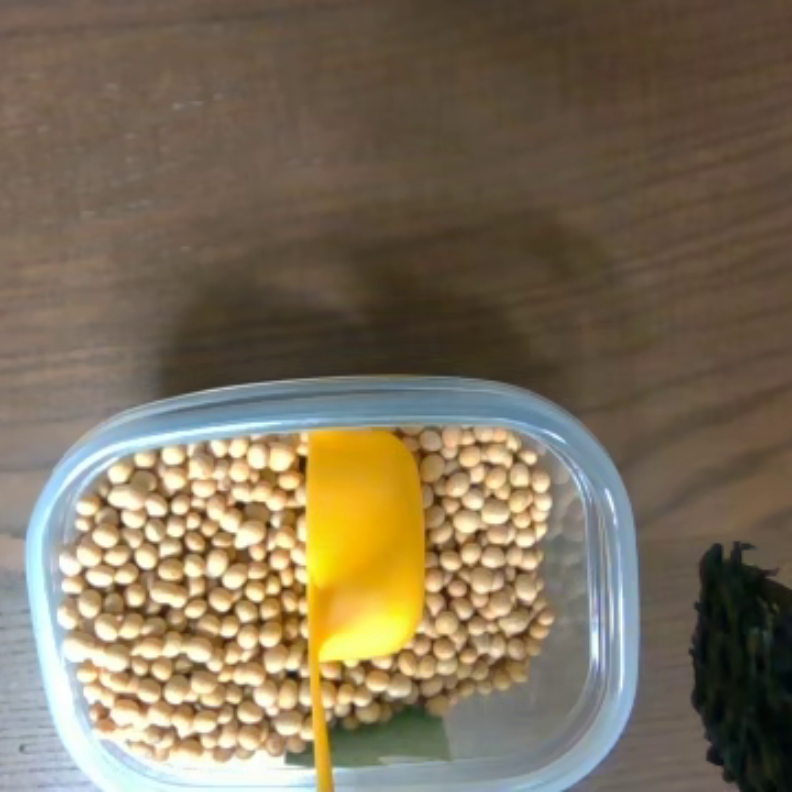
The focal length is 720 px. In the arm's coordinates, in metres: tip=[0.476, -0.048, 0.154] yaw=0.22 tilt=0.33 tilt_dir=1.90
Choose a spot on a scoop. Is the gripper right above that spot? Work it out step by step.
Scoop: pixel (364, 540)
Spot straight below the gripper: (327, 483)
Offset right in the picture ~ 0.010 m
Offset up in the picture ~ -0.016 m
Picture right, in the arm's axes = (cos(yaw), sin(yaw)) = (cos(0.22), sin(0.22)) = (0.976, 0.218)
Picture up, in the arm's axes = (-sin(yaw), cos(yaw)) = (-0.218, 0.976)
Move = offset right * picture right + offset up * picture up = 0.010 * (0.976, 0.218) + (-0.016) * (-0.218, 0.976) = (0.013, -0.013) m
New position = tip + move = (0.476, -0.048) + (0.013, -0.013) = (0.489, -0.061) m
Length of the move = sqrt(0.013**2 + (-0.013)**2) = 0.018 m
Lined up (within 0.02 m)? 0.018 < 0.02, so yes
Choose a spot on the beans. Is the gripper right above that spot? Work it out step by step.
Beans: pixel (188, 575)
Spot straight below the gripper: (327, 483)
Offset right in the picture ~ -0.039 m
Offset up in the picture ~ -0.027 m
Picture right, in the arm's axes = (cos(yaw), sin(yaw)) = (cos(0.22), sin(0.22)) = (0.976, 0.218)
Picture up, in the arm's axes = (-sin(yaw), cos(yaw)) = (-0.218, 0.976)
Move = offset right * picture right + offset up * picture up = -0.039 * (0.976, 0.218) + (-0.027) * (-0.218, 0.976) = (-0.032, -0.035) m
New position = tip + move = (0.476, -0.048) + (-0.032, -0.035) = (0.444, -0.083) m
Length of the move = sqrt((-0.032)**2 + (-0.035)**2) = 0.047 m
Lined up (within 0.02 m)? 0.047 >= 0.02, so no
